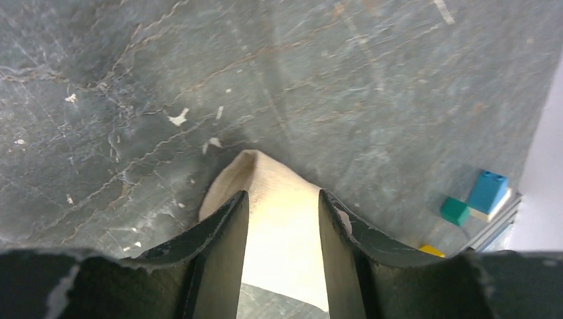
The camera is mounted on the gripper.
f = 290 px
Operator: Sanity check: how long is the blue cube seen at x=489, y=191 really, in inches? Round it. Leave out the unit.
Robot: 2
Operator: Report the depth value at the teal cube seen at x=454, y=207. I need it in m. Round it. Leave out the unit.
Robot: 0.38
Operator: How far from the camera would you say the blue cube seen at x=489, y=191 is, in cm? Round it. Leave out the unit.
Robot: 42
